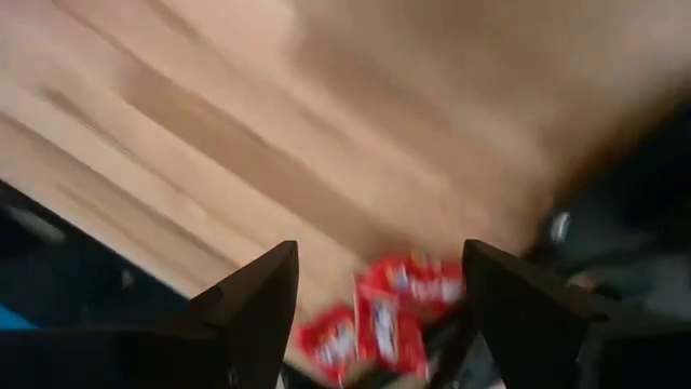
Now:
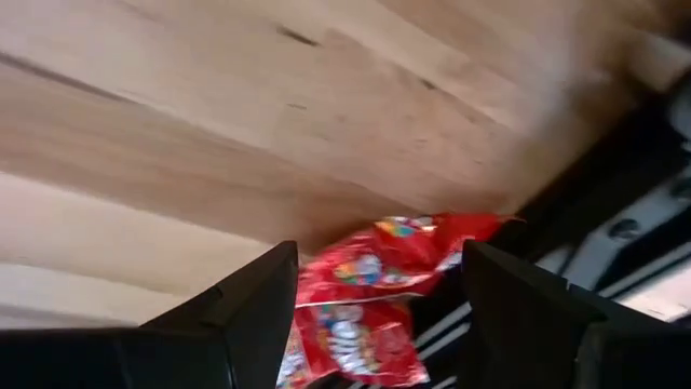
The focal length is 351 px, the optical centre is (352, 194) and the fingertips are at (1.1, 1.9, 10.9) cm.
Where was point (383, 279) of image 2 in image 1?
[410, 290]
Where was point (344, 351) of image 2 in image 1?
[383, 336]
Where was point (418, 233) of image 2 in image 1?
[433, 266]
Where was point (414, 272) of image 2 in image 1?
[428, 291]
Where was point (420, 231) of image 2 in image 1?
[434, 265]
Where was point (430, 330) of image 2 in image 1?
[432, 340]
